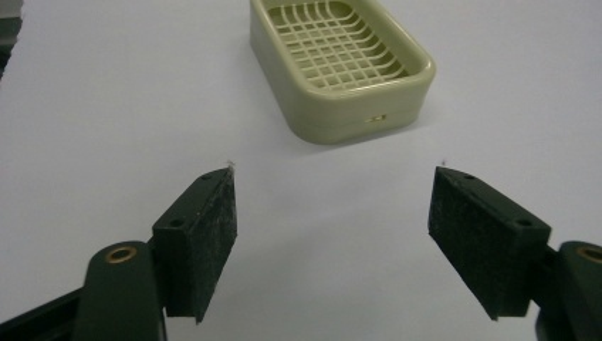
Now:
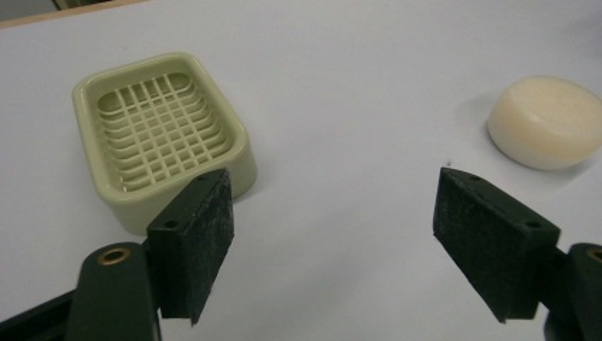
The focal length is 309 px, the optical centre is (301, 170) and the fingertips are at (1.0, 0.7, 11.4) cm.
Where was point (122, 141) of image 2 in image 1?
[295, 52]
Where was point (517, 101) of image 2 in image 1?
out of view
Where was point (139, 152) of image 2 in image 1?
[313, 65]
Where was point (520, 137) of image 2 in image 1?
out of view
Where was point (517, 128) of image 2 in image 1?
out of view
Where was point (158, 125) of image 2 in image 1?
[326, 45]
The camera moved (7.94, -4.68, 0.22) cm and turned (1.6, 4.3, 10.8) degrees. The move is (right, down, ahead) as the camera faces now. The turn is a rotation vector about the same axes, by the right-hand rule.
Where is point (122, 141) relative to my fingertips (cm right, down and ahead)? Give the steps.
Same point in image 1: (295, 52)
Lens distortion: small
Without the rotation = (295, 52) rotated by (-1.6, -4.3, -10.8) degrees = (251, 66)
Shift in x = 251 − 122 = 129 px
Pixels from centre = 251 − 301 = -50 px
Depth = (focal length × move right − pixels from centre × move ahead) ÷ shift = (309 × 7.94 − (-50) × 0.22) ÷ 129 = (2453.46 − (-11)) ÷ 129 = 2464.46 ÷ 129 = 19.1 cm
Right of the camera = (x − centre x) × depth ÷ focal length = (122 − 301) × 19.1 ÷ 309 = -11.1 cm
Down from the camera = (y − centre y) × depth ÷ focal length = (141 − 170) × 19.1 ÷ 309 = -1.8 cm
From the fingertips = (right, down, depth) − fingertips = (-11.1, -1.8, 19.1) − (1.0, 0.7, 11.4) = (-12.1, -2.5, 7.7) cm
Between the fingers? no
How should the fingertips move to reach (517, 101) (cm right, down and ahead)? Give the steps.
Same point in image 1: out of view, so can't triangulate
Depth by eye ≈ 20.1 cm
Right of the camera ≈ 14.2 cm
Down from the camera ≈ -4.6 cm
From the fingertips = (right, down, depth) − fingertips = (14.2, -4.6, 20.1) − (1.0, 0.7, 11.4) = (13.2, -5.3, 8.7) cm
Between the fingers? no
